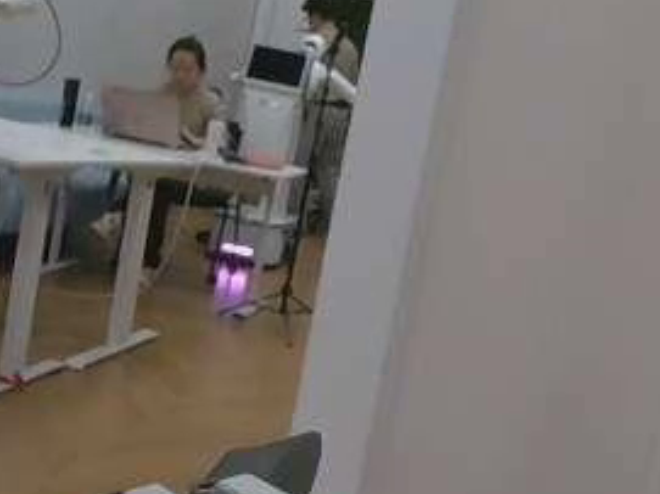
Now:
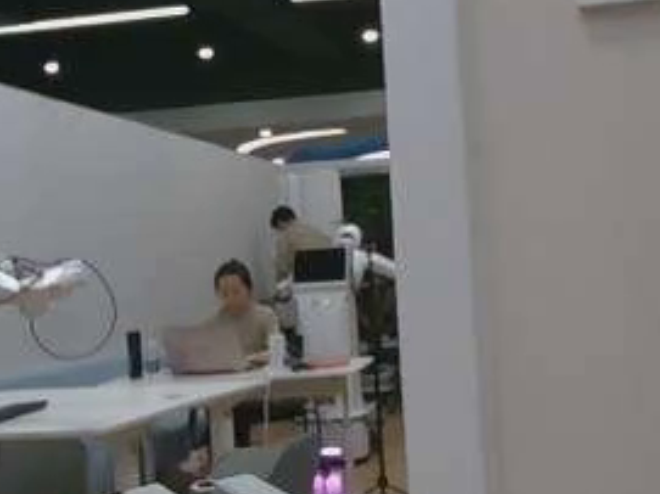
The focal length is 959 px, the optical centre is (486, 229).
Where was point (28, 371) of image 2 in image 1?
out of view
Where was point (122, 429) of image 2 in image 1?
[40, 169]
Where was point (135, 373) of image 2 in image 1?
[65, 121]
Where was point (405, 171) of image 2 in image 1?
out of view
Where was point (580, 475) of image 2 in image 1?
[498, 289]
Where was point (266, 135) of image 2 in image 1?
out of view
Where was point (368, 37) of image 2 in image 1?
out of view
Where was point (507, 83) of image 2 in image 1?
out of view
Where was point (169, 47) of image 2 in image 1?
out of view
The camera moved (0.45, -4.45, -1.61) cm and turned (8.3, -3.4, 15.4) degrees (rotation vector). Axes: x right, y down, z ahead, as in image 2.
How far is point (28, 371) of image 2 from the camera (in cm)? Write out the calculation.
Same point in image 1: out of view, so can't triangulate
Estimated depth ≈ 433.0 cm
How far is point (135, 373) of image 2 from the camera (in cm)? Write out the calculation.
Same point in image 1: (65, 121)
Lens distortion: small
With the camera's turn undone = (65, 121) rotated by (-8.3, 3.4, -15.4) degrees = (135, 365)
Shift in y = 365 − 373 = -8 px, too small to triangulate
Estimated depth ≈ 421.3 cm
